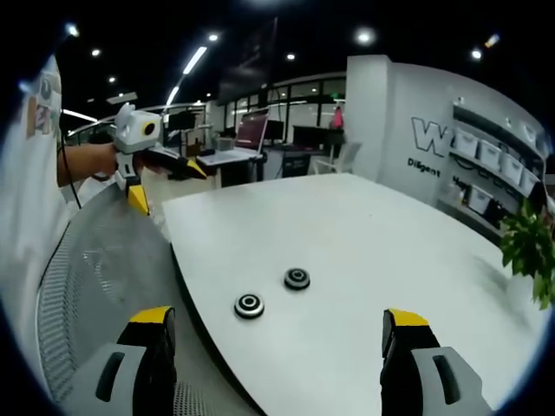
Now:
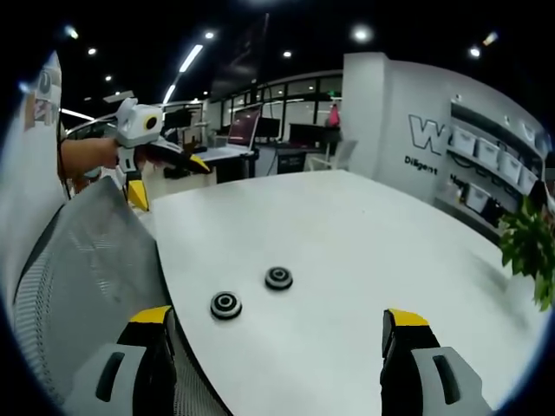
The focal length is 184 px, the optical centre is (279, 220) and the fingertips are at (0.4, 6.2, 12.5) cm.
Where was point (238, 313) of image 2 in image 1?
[261, 313]
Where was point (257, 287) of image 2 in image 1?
[277, 287]
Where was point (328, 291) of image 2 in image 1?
[341, 291]
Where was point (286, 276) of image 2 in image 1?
[304, 276]
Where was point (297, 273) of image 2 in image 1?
[312, 274]
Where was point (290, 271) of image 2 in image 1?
[307, 272]
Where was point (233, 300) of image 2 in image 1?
[257, 300]
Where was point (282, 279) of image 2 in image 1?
[300, 280]
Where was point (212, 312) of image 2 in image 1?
[237, 312]
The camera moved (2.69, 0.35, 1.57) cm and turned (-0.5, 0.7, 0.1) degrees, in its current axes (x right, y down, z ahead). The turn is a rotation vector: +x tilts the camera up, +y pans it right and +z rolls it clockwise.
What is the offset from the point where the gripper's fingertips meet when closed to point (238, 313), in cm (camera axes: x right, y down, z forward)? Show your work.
Same point in image 1: (261, 313)
Lens distortion: too large to triangulate
Depth ≈ 22.5 cm
Right of the camera ≈ -5.6 cm
Down from the camera ≈ 12.8 cm
From the fingertips = (right, down, depth) − fingertips = (-5.6, 12.8, 22.5) − (0.4, 6.2, 12.5) = (-6.0, 6.6, 10.0) cm
Would the fingertips close on that exact spot? no
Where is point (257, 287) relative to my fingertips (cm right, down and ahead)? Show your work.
Same point in image 1: (277, 287)
Lens distortion: small
Corrected for the turn = (277, 287) rotated by (0.5, -0.7, -0.1) degrees = (275, 285)
Shift in x = 275 − 257 = 18 px
Pixels from centre = 275 − 279 = -4 px
Depth = (focal length × move right − pixels from centre × move ahead) ÷ shift = (184 × 2.69 − (-4) × 1.57) ÷ 18 = (494.96 − (-6.28)) ÷ 18 = 501.24 ÷ 18 = 27.8 cm
Right of the camera ≈ -3.6 cm
Down from the camera ≈ 10.7 cm
From the fingertips = (right, down, depth) − fingertips = (-3.6, 10.7, 27.8) − (0.4, 6.2, 12.5) = (-4.0, 4.5, 15.3) cm
Would the fingertips close on that exact spot? no
